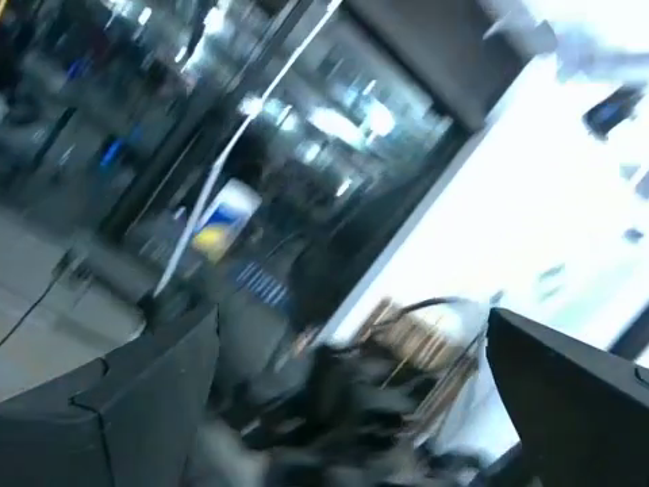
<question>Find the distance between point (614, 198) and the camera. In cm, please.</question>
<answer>approximately 318.7 cm</answer>
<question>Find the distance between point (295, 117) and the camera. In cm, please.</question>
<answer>approximately 316.0 cm</answer>
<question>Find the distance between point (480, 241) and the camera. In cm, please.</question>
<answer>approximately 334.4 cm</answer>
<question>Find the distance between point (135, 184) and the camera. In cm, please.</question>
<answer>approximately 85.9 cm</answer>
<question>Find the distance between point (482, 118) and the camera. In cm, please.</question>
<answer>approximately 335.9 cm</answer>
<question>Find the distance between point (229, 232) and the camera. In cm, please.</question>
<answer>approximately 115.6 cm</answer>
